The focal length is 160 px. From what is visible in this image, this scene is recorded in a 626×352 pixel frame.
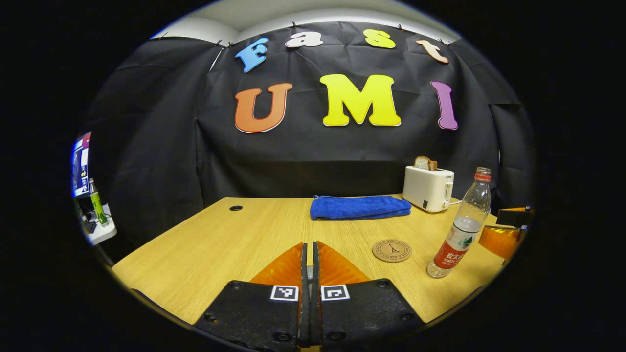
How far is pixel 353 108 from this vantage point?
57.7 centimetres

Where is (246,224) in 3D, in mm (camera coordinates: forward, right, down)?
(421, -191, 155)

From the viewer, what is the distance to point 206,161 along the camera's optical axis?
2.355 feet

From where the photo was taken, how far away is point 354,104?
572 mm

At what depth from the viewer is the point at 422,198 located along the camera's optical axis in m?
0.44

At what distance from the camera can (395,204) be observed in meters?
0.46

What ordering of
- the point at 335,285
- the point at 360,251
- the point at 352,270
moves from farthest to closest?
the point at 360,251
the point at 352,270
the point at 335,285

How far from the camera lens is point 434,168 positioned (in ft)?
1.42

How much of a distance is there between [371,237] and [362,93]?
2.060ft

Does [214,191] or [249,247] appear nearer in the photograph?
[249,247]

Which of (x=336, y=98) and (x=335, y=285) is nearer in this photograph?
(x=335, y=285)

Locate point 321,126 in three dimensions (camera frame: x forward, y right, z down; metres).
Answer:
(0.615, 0.045, -0.245)

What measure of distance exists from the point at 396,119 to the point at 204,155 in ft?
3.20

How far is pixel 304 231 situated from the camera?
15.51 inches

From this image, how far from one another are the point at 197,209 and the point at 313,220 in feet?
2.20

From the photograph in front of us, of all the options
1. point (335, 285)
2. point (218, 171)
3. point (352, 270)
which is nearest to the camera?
point (335, 285)

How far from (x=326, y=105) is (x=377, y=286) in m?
0.69

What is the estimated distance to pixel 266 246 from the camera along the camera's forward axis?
1.033 ft

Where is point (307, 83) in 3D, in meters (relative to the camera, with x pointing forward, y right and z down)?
(0.604, -0.013, -0.507)

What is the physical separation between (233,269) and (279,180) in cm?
48.8

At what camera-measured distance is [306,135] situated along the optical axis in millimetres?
626

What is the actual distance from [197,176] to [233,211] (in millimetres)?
414

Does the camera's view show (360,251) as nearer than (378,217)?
Yes
